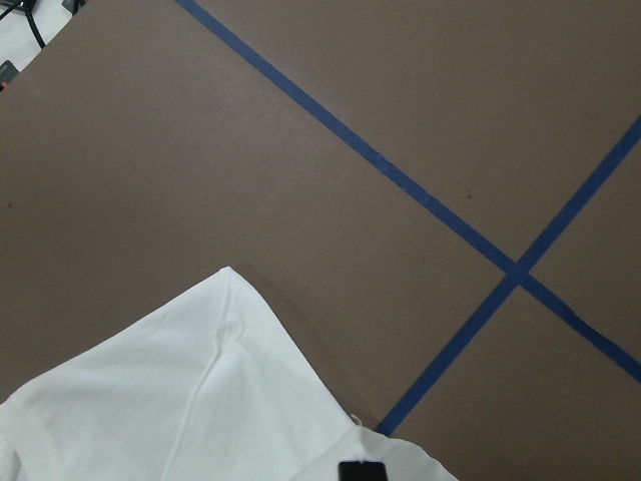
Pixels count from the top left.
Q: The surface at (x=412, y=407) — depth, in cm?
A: 30.5cm
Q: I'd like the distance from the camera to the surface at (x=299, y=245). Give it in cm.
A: 33.3cm
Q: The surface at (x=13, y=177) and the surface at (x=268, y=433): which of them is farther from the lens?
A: the surface at (x=13, y=177)
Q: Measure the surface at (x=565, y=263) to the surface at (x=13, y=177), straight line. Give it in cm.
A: 42.0cm
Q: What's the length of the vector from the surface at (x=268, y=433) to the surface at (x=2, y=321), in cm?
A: 22.2cm
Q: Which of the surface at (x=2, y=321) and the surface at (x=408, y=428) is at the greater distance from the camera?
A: the surface at (x=2, y=321)
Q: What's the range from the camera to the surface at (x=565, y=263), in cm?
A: 31.0cm
